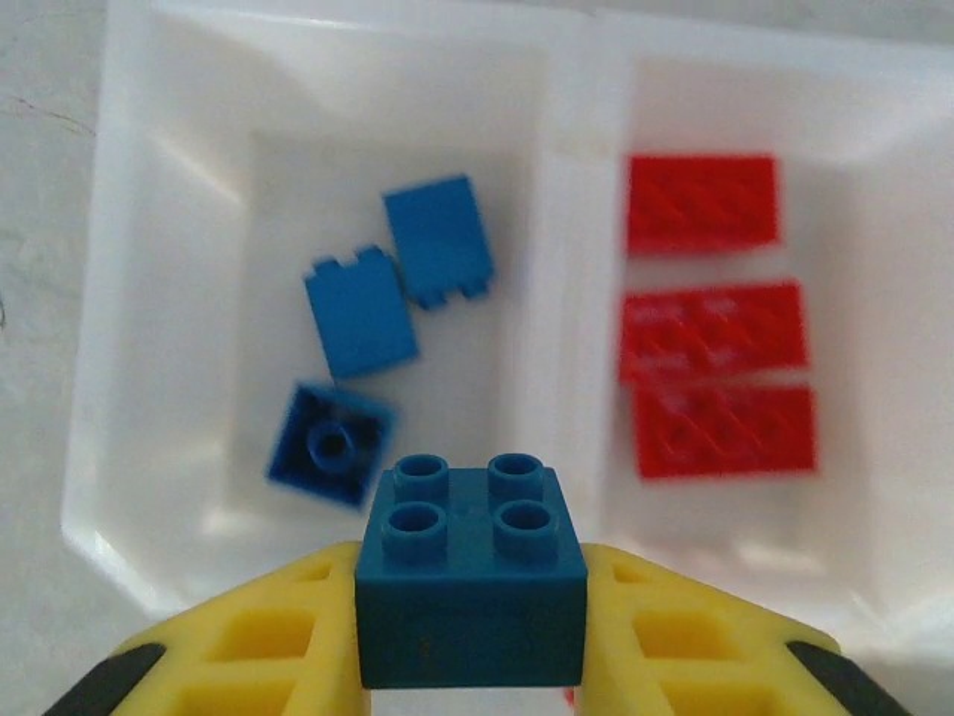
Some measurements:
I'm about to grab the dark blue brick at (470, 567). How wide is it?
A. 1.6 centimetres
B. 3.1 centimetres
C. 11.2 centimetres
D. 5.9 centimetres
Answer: B. 3.1 centimetres
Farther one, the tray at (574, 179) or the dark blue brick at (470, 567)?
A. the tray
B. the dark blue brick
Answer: A. the tray
